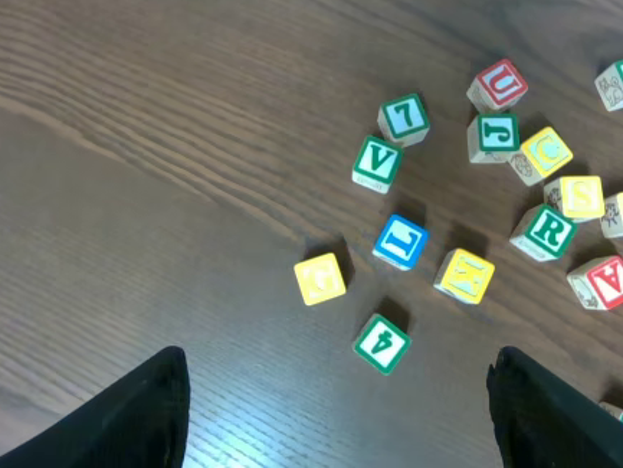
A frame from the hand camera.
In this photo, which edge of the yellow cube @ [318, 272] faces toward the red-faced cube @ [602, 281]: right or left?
right
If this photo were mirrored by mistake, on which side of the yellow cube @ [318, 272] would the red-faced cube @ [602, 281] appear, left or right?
left
